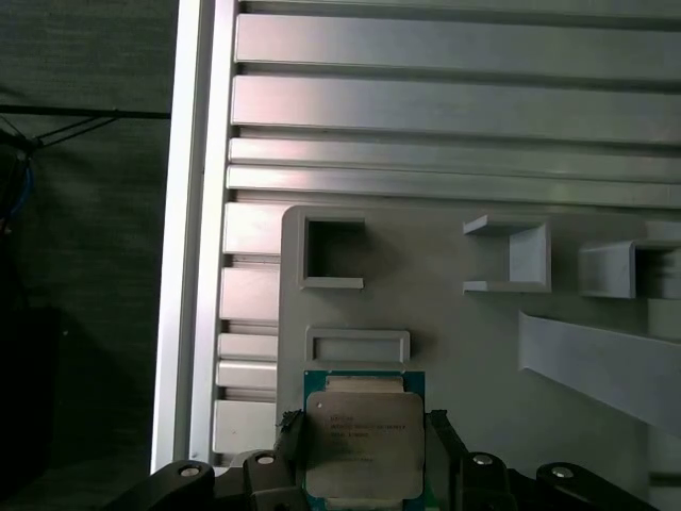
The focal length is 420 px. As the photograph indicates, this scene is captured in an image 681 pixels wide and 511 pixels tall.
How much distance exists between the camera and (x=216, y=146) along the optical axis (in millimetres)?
259

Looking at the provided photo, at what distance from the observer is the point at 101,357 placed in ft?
3.58

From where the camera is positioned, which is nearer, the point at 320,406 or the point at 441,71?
the point at 320,406

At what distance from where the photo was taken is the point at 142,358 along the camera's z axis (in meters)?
1.09

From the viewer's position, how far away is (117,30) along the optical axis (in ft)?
3.76

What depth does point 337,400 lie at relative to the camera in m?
0.15

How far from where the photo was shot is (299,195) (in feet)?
0.85

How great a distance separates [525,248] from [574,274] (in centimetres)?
4.6

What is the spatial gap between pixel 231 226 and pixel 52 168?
1147 millimetres

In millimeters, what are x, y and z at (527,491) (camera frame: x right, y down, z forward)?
(48, 59, 107)

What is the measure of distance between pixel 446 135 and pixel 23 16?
142.0 centimetres

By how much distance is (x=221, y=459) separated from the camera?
25.3 centimetres

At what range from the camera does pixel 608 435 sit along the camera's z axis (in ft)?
0.80

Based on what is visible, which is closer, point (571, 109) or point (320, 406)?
point (320, 406)

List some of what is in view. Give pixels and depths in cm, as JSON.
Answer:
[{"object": "shallow rectangular pocket", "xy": [355, 345], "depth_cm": 23.7}, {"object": "grey fixture plate", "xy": [447, 318], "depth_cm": 24.7}]

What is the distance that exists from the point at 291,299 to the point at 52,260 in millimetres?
1133

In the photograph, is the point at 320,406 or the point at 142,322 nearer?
the point at 320,406

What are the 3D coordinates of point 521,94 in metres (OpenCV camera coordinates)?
(0.113, -0.102, 0.258)
